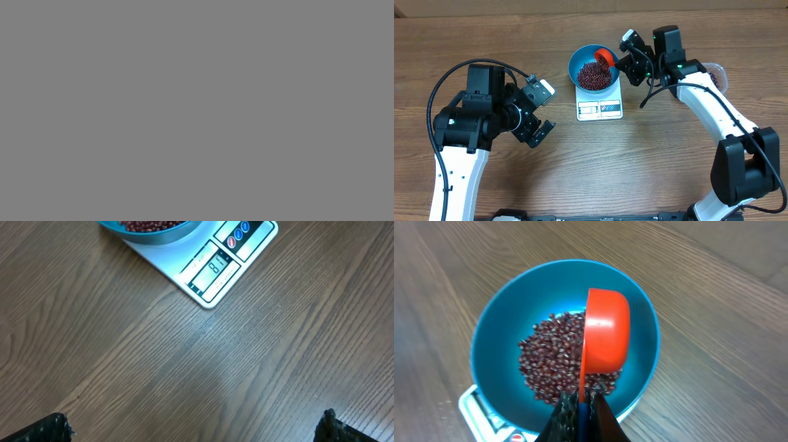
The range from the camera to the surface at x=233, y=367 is 34.2 centimeters.
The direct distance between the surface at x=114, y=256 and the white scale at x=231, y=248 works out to 16.5 centimeters.
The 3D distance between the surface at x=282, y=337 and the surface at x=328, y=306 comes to 7.6 centimeters.
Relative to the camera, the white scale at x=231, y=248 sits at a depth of 34.6 centimeters.
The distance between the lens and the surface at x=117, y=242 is 37.3 centimeters.
